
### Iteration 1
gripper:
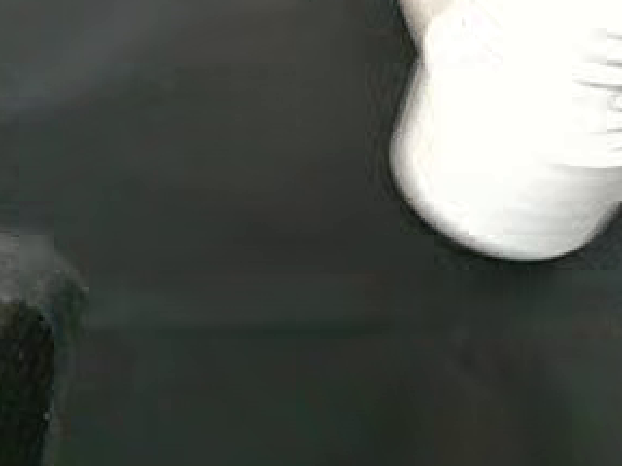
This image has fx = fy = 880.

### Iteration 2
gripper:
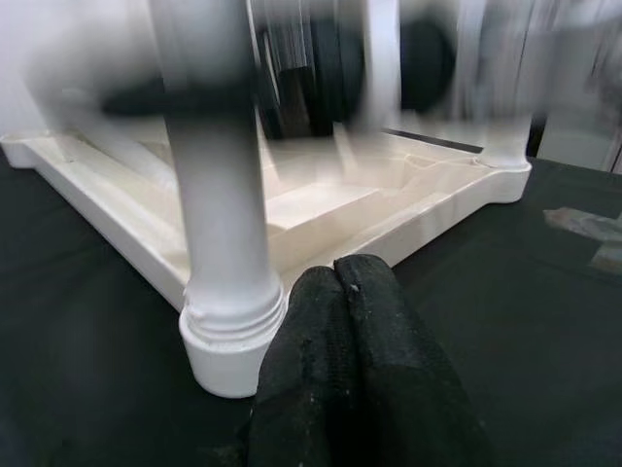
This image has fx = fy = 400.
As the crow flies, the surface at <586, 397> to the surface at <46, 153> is 50.9 cm.
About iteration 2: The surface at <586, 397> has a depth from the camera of 20.0 cm.
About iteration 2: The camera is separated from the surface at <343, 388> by 6.1 cm.
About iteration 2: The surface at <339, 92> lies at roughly 13.7 cm from the camera.
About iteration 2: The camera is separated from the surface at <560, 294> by 27.4 cm.
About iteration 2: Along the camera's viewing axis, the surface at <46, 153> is 42.6 cm out.
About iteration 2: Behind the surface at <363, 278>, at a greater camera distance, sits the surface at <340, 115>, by 6.1 cm.
